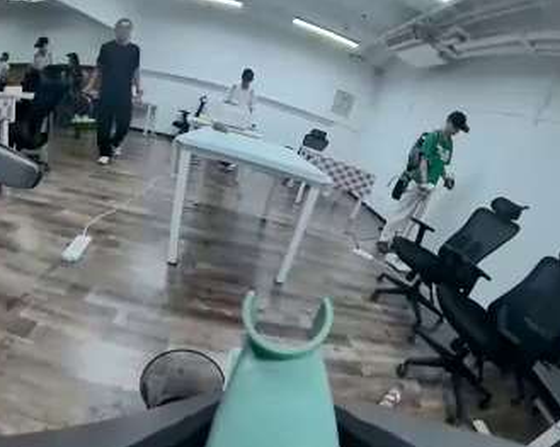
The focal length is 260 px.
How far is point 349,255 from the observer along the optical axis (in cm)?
248.1

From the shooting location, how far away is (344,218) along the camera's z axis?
3.686m

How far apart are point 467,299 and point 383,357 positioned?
0.592 meters

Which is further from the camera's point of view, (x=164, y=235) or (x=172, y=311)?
(x=164, y=235)

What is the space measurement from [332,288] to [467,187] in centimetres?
226.4

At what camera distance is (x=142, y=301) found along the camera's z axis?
1121mm

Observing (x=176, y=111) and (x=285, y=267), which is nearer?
(x=285, y=267)

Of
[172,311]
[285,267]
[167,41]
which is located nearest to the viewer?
[172,311]

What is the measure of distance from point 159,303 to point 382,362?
122.3 cm

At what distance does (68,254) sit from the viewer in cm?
119.9

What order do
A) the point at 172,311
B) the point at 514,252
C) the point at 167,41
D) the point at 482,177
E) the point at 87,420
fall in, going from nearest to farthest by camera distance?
1. the point at 87,420
2. the point at 172,311
3. the point at 514,252
4. the point at 482,177
5. the point at 167,41

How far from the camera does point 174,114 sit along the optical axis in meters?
5.519

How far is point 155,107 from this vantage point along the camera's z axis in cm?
535.0

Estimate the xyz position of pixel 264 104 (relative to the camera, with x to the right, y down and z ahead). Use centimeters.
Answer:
(-33.3, -268.8, 566.6)

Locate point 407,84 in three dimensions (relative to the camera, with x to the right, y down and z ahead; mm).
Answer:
(2421, -2739, 4509)

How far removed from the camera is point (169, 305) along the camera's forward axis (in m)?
1.168

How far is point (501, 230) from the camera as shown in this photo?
1517 mm

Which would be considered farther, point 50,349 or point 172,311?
point 172,311

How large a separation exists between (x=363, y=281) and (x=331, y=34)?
4.200m

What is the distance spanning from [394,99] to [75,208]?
555.0 centimetres

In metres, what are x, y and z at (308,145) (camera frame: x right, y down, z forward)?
(0.533, -1.460, 4.770)

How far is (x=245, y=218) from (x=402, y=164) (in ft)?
9.898

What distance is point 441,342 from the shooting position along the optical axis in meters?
1.561
